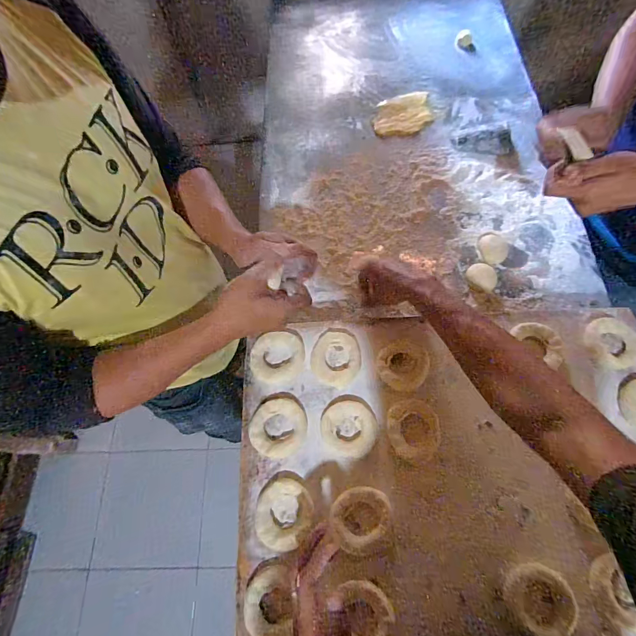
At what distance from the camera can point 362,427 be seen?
0.511 metres

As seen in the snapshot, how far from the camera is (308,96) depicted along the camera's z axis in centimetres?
87.3

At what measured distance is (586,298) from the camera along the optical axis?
646 mm

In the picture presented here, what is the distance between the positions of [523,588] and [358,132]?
0.864 meters

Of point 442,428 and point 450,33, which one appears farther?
point 450,33

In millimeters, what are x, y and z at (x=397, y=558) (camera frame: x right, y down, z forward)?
(98, 297, 447)

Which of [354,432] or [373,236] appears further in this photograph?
[373,236]

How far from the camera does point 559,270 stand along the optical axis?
2.213ft

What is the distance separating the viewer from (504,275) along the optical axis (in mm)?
685

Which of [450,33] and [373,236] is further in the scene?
[450,33]

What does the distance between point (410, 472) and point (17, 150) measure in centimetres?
56.2

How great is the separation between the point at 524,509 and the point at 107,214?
0.635 meters

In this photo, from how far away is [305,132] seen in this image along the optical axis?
835mm

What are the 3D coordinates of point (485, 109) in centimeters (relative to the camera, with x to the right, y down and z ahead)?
(39.0, -48.6, 84.4)

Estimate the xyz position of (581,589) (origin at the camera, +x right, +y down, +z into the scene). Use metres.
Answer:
(0.315, 0.324, 0.432)

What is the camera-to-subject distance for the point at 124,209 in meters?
0.439

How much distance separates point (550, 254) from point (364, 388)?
46.3 cm

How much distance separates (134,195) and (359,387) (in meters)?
0.391

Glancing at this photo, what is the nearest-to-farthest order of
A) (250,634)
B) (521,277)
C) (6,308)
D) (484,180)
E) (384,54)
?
(6,308)
(250,634)
(521,277)
(484,180)
(384,54)

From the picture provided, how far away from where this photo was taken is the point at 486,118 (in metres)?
0.832

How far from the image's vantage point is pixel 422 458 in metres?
0.495

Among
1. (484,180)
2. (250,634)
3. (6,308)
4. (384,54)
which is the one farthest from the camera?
(384,54)

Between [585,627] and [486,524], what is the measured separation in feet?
0.437
